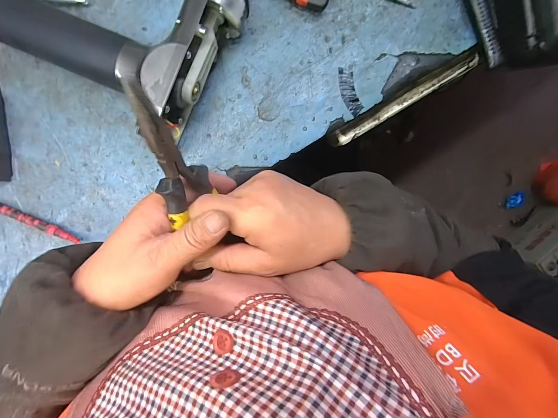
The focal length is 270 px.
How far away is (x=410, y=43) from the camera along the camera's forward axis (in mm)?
314

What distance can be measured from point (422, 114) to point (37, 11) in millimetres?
1165

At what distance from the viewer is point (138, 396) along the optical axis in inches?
6.55

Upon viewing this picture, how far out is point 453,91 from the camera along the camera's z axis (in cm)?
101.3

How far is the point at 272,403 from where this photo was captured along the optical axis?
0.131 meters

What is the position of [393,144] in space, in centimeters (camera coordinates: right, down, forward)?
(49.5, -27.9, 115.8)

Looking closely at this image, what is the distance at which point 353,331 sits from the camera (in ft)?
0.600

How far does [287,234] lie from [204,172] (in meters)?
0.091

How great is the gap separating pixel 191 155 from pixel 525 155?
1.411 meters

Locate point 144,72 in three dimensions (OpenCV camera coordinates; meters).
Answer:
(-0.118, -0.120, 0.236)

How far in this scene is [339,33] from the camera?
1.018 feet

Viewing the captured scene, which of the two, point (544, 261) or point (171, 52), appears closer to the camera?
point (171, 52)

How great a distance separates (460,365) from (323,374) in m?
0.083

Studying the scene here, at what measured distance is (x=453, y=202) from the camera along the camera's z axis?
1.224 m

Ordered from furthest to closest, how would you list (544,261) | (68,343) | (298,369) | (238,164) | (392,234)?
(544,261), (238,164), (392,234), (68,343), (298,369)

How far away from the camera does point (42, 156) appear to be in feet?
0.965

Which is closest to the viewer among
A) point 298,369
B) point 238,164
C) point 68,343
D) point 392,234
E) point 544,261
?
point 298,369

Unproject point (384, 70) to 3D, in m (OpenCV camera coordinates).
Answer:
(0.123, -0.162, 0.314)

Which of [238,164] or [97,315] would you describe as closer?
[97,315]

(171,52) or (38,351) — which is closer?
(38,351)

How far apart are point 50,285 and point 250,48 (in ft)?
0.956

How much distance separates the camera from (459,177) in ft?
3.864

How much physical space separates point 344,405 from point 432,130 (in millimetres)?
1198
